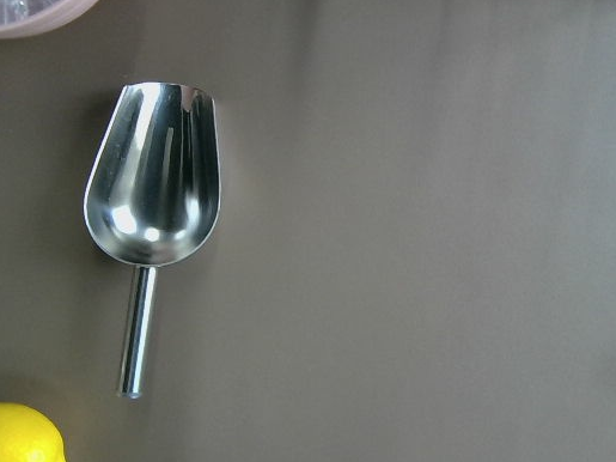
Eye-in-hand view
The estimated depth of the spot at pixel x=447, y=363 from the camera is 0.465 m.
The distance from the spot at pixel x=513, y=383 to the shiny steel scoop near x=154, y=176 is 0.342 m.
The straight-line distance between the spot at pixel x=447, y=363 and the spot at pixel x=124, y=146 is 0.314 m.
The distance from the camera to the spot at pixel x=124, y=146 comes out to 0.423 m.
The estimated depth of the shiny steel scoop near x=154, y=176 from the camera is 0.427 m.
